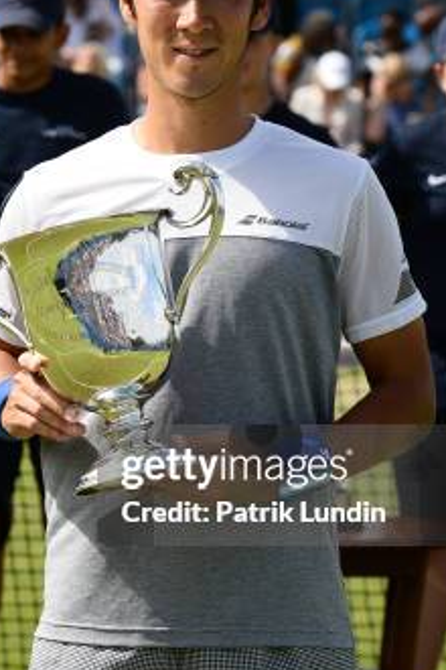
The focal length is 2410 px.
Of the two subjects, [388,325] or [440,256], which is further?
[440,256]

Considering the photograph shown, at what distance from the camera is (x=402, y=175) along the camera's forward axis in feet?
23.7

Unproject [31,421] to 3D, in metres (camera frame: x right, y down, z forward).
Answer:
(-0.28, 0.13, 3.53)

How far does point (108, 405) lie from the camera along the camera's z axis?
138 inches

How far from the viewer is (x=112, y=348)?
139 inches

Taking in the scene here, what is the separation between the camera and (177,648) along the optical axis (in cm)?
363

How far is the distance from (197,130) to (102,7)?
13.8 meters

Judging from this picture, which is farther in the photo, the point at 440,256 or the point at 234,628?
the point at 440,256

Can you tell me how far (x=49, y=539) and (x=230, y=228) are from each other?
1.89 ft

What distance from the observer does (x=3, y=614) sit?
8830 millimetres

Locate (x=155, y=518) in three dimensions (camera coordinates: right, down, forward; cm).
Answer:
(-10, 27, 358)

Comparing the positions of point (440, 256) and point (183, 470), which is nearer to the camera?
point (183, 470)

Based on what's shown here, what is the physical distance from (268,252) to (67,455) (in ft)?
1.45

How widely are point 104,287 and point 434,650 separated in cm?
405

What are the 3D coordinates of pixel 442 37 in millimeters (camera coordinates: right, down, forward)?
(661, -893, 7244)

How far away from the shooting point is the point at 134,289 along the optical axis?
139 inches

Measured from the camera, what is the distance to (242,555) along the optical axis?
362cm

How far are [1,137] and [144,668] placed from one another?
390 cm

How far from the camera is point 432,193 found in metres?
7.18

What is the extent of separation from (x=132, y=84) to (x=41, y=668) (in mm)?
13648

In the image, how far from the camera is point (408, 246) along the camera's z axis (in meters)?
7.23
